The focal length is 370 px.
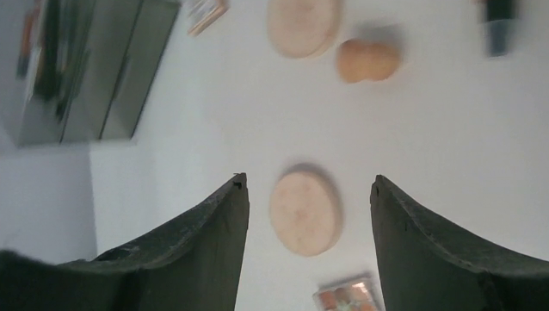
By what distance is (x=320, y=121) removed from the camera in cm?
37.6

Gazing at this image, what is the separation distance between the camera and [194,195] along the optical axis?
0.54m

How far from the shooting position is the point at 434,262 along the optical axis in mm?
72

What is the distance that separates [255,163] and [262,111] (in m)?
0.06

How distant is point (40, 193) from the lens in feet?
2.50

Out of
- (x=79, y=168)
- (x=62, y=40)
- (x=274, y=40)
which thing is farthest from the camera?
(x=79, y=168)

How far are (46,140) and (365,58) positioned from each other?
17.66 inches

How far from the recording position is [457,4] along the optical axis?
0.27 metres

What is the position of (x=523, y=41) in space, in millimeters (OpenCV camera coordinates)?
(180, -82, 246)

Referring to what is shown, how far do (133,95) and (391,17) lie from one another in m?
0.40

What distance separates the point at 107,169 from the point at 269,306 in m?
0.42

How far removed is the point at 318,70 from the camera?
0.37m

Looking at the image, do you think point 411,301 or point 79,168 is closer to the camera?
point 411,301

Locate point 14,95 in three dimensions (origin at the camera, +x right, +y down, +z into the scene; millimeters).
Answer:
(-413, -97, 630)

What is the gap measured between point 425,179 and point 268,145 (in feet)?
0.61

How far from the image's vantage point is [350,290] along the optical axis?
368 millimetres

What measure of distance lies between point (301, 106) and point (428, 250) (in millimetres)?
323

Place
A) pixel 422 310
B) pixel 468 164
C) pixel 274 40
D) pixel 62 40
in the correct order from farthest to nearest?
pixel 62 40 → pixel 274 40 → pixel 468 164 → pixel 422 310

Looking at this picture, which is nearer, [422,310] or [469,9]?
[422,310]

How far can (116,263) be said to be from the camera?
71 millimetres

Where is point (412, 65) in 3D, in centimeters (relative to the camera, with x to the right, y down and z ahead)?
(11.8, -7.7, 30.4)

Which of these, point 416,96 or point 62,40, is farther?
point 62,40

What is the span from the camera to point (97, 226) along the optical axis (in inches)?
29.98
